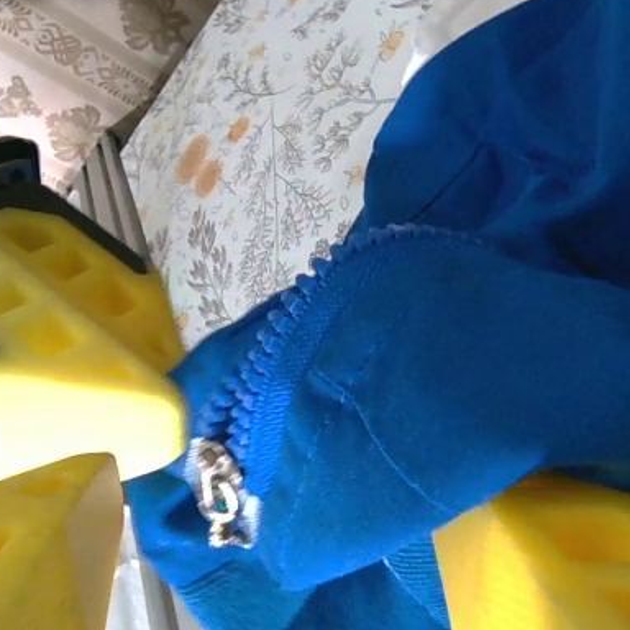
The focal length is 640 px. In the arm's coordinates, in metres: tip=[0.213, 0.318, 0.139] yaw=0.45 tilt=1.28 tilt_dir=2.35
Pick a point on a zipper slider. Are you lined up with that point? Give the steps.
Zipper slider: pixel (217, 489)
Going straight down, the gripper lands at: (277, 481)
Gap right in the picture ≈ -0.017 m
Gap up in the picture ≈ 0.004 m
Picture right, in the arm's axes = (cos(yaw), sin(yaw)) = (cos(0.45), sin(0.45)) = (0.900, 0.435)
Picture up, in the arm's axes = (-sin(yaw), cos(yaw)) = (-0.435, 0.900)
Move = gap right × picture right + gap up × picture up = -0.017 × (0.900, 0.435) + 0.004 × (-0.435, 0.900) = (-0.017, -0.004) m
New position = tip + move = (0.213, 0.318) + (-0.017, -0.004) = (0.196, 0.314) m
Length of the move = √((-0.017)² + (-0.004)²) = 0.017 m
Lined up (within 0.02 m)? 0.017 < 0.02, so yes
